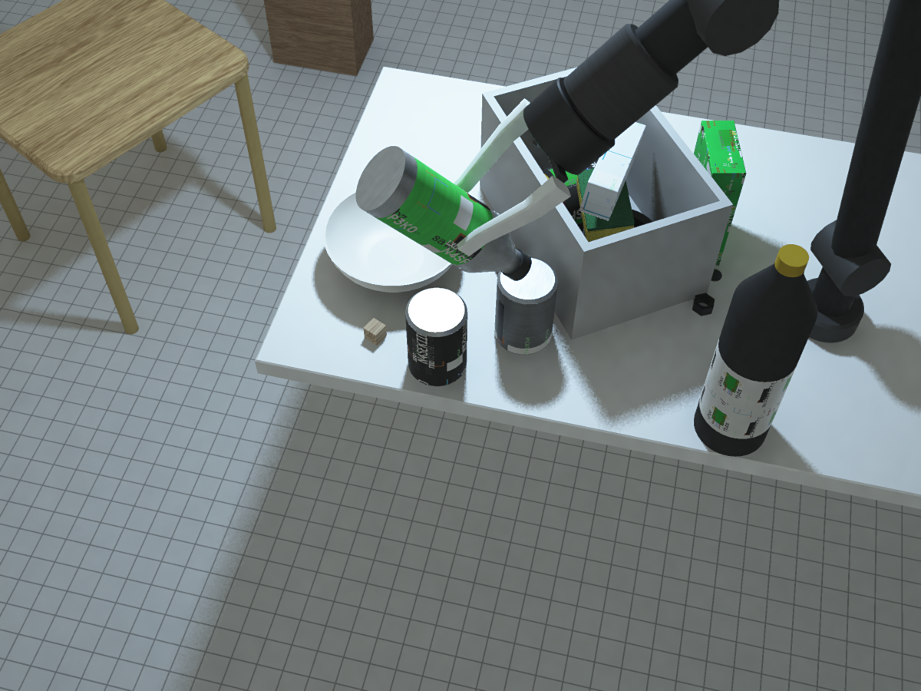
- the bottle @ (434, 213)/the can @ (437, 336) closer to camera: bottle
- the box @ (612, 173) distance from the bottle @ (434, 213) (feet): 1.3
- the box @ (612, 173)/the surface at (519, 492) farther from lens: surface at (519, 492)
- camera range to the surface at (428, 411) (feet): 7.0
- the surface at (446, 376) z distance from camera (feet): 4.4
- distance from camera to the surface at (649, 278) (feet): 4.5
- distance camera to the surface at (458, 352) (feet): 4.3
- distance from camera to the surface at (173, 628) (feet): 6.1
